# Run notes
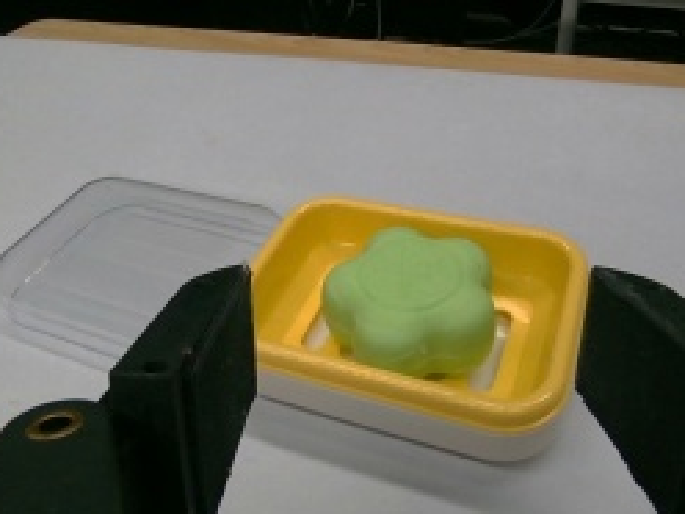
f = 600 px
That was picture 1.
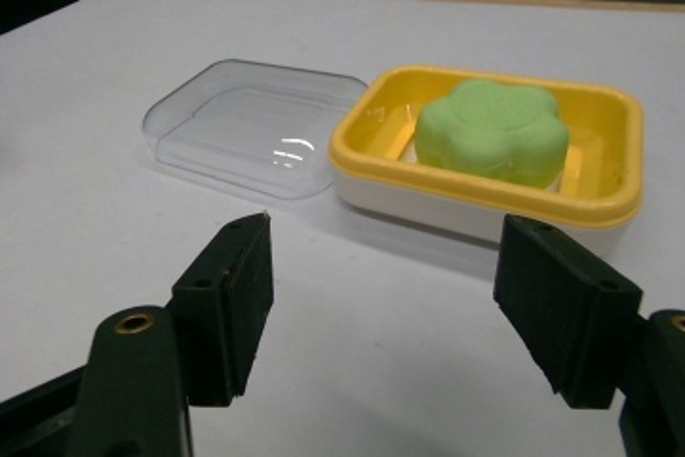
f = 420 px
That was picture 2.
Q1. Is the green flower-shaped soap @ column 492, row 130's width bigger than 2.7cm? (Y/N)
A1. Y.

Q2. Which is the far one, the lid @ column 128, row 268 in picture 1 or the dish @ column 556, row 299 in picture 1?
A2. The lid.

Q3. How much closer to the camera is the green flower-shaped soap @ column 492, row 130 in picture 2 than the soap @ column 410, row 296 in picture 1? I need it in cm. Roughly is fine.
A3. 4cm.

